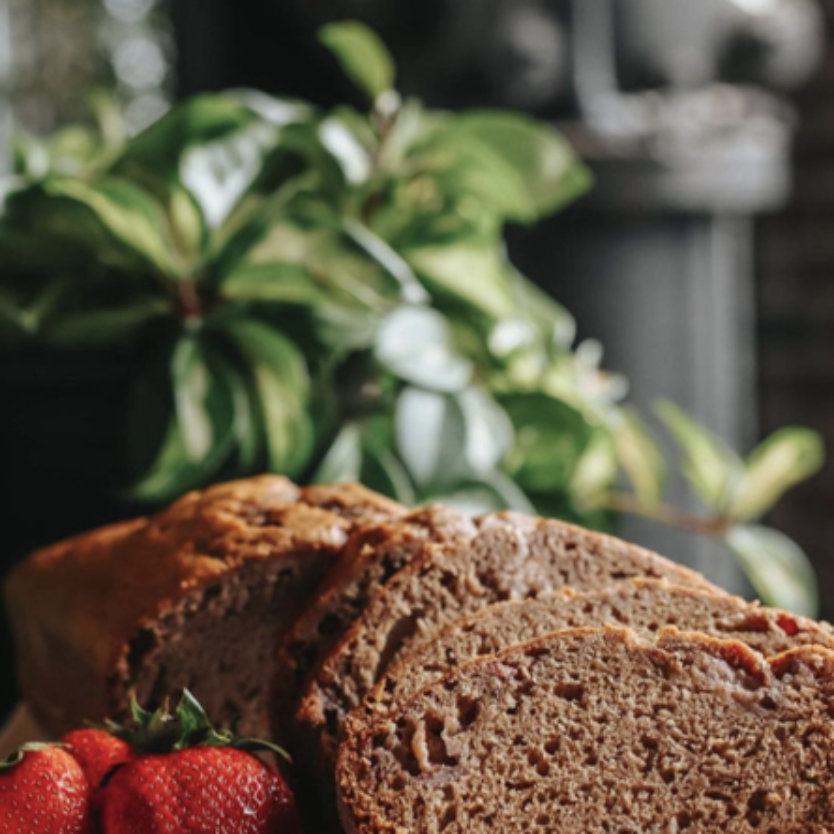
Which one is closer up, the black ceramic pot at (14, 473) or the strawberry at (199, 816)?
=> strawberry
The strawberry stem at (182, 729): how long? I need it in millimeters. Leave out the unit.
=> 37
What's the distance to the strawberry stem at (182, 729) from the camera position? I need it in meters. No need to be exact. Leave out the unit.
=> 0.51
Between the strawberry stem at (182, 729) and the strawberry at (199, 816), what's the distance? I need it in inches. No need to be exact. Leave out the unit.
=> 1
